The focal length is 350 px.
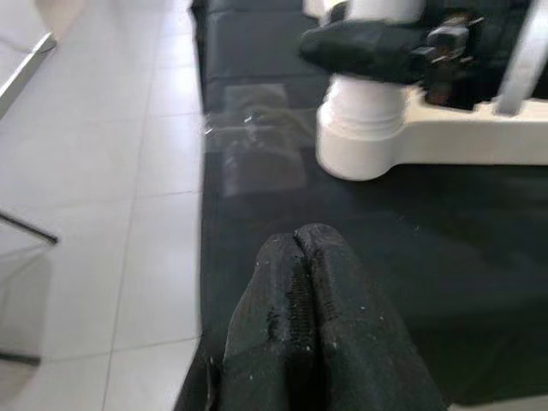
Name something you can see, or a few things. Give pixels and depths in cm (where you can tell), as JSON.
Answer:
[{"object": "clear plastic sheet", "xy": [258, 145]}, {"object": "corner socket", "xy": [364, 141], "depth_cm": 21.1}]

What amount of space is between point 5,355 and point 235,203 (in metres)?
1.02

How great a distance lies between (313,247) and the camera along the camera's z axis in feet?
0.26

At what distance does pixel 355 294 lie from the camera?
6.6cm

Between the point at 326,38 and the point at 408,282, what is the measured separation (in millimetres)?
131

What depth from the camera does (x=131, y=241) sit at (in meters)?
1.18

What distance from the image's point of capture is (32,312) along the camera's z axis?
38.51 inches

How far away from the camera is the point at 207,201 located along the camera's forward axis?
221 mm

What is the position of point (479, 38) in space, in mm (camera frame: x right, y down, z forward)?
(84, -68, 140)

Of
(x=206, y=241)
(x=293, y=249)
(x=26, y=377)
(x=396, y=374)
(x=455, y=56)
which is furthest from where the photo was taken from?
(x=26, y=377)

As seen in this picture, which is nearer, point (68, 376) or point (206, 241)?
point (206, 241)

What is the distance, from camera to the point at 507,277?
0.18 m

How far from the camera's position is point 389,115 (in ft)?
0.64

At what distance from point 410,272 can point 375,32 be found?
0.404 feet

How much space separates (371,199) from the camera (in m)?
0.22

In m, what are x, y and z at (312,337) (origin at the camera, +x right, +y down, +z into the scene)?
(0.006, 0.023, 0.061)

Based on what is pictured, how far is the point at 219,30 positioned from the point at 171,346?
792 mm

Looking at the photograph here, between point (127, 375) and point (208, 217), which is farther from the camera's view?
point (127, 375)
